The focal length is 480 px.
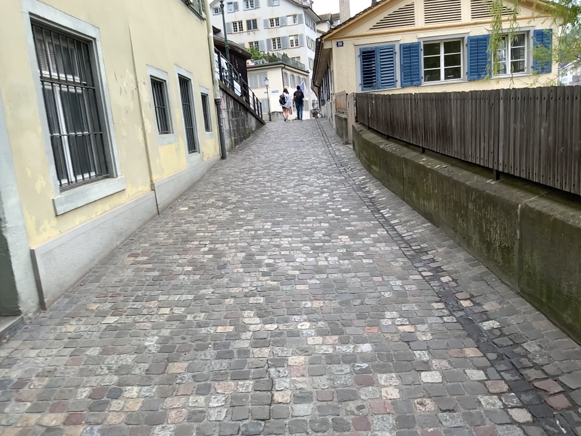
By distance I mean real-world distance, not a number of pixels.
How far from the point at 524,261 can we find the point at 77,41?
4.43 meters

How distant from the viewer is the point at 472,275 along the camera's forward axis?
3594 mm

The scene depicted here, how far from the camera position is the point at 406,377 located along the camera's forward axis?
2.44 metres

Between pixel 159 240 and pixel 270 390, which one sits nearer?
pixel 270 390

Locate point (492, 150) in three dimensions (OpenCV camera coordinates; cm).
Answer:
(154, -51, 360)

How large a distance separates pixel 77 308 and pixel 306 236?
230cm

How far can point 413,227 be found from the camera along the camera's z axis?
4996 mm

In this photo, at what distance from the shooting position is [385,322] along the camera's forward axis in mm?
3016

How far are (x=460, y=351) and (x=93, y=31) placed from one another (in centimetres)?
453

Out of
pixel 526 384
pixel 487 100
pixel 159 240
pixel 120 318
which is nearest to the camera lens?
pixel 526 384

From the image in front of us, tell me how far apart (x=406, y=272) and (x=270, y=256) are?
1221 millimetres

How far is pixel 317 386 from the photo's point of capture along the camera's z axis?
7.88ft

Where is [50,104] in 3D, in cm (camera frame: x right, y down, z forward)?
(-198, -95, 406)

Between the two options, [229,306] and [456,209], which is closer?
[229,306]

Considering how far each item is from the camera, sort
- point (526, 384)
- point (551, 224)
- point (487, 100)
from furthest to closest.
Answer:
point (487, 100), point (551, 224), point (526, 384)

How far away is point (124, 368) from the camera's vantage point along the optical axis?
104 inches

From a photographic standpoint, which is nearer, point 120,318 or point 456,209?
point 120,318

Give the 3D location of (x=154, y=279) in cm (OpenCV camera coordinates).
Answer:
(-106, 50, 393)

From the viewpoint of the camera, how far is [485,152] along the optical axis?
372 cm

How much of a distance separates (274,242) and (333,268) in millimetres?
921

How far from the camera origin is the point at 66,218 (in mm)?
3852

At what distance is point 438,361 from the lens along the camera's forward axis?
8.42ft

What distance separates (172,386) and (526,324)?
2021 millimetres
